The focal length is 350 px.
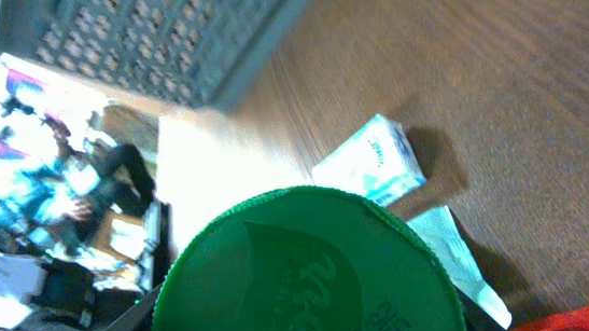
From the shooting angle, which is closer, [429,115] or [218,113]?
[429,115]

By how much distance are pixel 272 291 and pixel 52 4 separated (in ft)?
1.42

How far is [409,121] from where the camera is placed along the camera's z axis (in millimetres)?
257

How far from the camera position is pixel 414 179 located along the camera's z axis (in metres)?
0.22

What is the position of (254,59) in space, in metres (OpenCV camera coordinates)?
(-0.055, -0.147, 0.494)

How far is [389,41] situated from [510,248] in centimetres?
20.0

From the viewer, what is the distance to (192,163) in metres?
0.60

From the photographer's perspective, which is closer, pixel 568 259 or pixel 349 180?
pixel 568 259

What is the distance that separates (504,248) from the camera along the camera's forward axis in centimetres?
17.8

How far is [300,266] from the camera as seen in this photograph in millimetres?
69

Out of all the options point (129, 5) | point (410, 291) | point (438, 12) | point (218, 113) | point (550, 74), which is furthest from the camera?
point (218, 113)

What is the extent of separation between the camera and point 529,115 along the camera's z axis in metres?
0.19

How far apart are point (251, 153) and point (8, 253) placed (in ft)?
0.95

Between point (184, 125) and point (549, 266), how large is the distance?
25.69 inches

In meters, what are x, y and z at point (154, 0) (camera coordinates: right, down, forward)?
(-0.156, -0.184, 0.397)

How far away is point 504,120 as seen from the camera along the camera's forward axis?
20.1 centimetres

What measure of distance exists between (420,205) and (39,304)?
1.389 ft

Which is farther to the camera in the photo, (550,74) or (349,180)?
(349,180)

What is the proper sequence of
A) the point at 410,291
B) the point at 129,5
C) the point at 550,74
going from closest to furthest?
1. the point at 410,291
2. the point at 550,74
3. the point at 129,5

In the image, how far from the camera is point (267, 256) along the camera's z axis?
0.07m

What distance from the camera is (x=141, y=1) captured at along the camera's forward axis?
15.48 inches

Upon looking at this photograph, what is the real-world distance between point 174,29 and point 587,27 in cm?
39.7

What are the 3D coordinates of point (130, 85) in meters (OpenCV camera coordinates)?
(-0.215, -0.105, 0.466)
